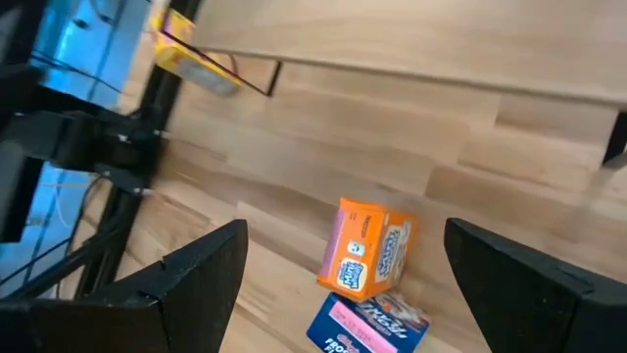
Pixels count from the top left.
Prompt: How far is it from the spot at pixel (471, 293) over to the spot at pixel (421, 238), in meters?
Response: 0.263 m.

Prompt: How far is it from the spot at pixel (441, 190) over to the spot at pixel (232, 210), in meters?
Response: 0.295 m.

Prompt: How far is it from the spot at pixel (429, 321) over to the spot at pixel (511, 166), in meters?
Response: 0.173 m.

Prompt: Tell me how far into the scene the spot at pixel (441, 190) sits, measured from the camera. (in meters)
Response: 0.341 m.

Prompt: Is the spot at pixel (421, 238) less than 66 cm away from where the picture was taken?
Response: Yes.

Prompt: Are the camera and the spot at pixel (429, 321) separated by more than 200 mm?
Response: Yes.

